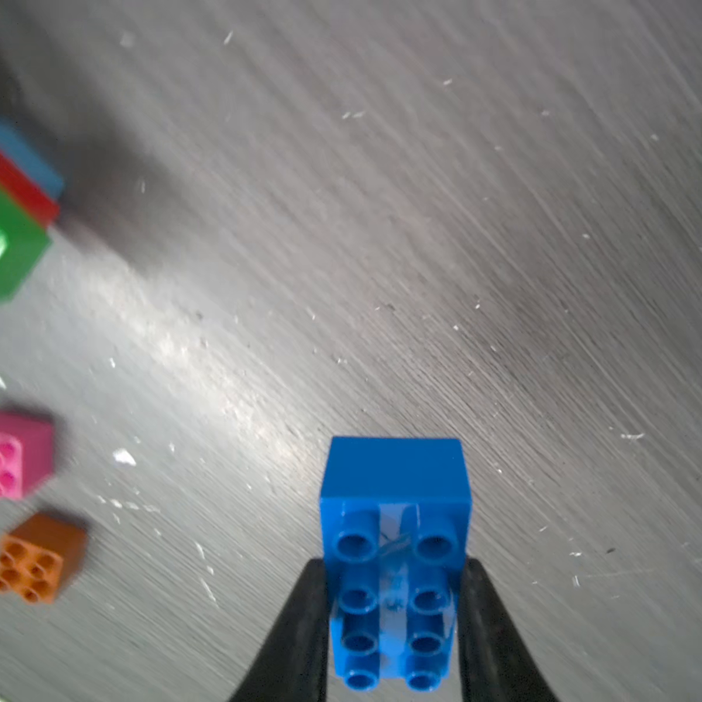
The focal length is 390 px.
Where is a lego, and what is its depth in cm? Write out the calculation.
Location: (395, 498)
Endpoints: (326, 563), (463, 566)
Apparent size = √((463 − 326)² + (566 − 563)²) = 137 px
Physical size ≈ 3.1 cm
Distance from the camera = focal length × physical size ÷ apparent size = 390 × 3.1 ÷ 137 = 8.8 cm
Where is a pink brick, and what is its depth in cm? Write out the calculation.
Location: (0, 447)
Endpoints: (1, 412), (1, 498)
Apparent size = 498 − 412 = 86 px
Physical size ≈ 4.1 cm
Distance from the camera = focal length × physical size ÷ apparent size = 390 × 4.1 ÷ 86 = 18.6 cm
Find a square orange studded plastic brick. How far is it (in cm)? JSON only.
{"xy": [40, 557], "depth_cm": 20.4}
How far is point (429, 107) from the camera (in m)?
0.170
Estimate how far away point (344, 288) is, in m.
0.188
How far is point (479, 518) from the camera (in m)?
0.216
